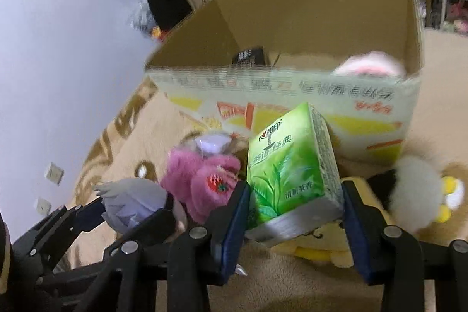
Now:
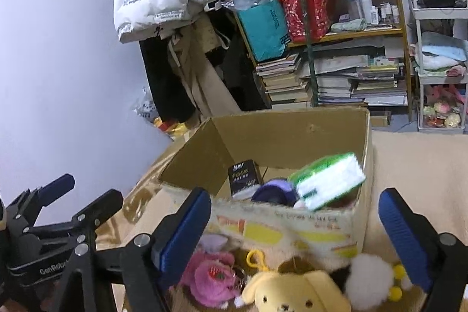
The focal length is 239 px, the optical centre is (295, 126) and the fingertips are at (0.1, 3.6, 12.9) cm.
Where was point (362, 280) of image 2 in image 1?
[413, 190]
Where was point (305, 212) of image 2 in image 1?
[347, 79]
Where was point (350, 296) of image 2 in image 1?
[396, 212]
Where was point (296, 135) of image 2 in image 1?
[320, 10]
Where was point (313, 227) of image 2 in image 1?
[352, 109]
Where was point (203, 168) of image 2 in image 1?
[202, 55]
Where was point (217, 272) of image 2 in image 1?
[219, 181]
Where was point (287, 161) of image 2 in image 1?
[305, 44]
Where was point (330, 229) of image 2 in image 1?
[376, 112]
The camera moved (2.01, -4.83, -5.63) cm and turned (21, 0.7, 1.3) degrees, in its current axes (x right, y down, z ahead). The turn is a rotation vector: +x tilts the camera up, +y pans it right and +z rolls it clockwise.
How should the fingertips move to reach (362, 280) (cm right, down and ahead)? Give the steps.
In image 1: (413, 190)
Lens distortion: large, but it has little effect on this depth
With the camera's turn undone = (413, 190) rotated by (-21, -0.7, -1.3) degrees = (434, 295)
Parallax in x = 434 - 362 = 72 px
Pixels from centre = 434 - 295 = 139 px
Depth = (focal length × move right - pixels from centre × move ahead) / parallax = (239 × 2.01 - 139 × (-5.63)) / 72 = (480.39 - (-782.57)) / 72 = 1262.96 / 72 = 17.5 cm
Right of the camera ≈ 6.0 cm
Down from the camera ≈ 13.9 cm
Offset = (right, down, depth) - fingertips = (6.0, 13.9, 17.5) - (0.1, 3.6, 12.9) = (5.9, 10.3, 4.6) cm
Between the fingers? no
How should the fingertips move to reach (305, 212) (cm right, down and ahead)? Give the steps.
In image 1: (347, 79)
Lens distortion: too large to triangulate
Depth by eye ≈ 18.7 cm
Right of the camera ≈ 0.8 cm
Down from the camera ≈ 7.1 cm
Offset = (right, down, depth) - fingertips = (0.8, 7.1, 18.7) - (0.1, 3.6, 12.9) = (0.7, 3.5, 5.8) cm
Between the fingers? no
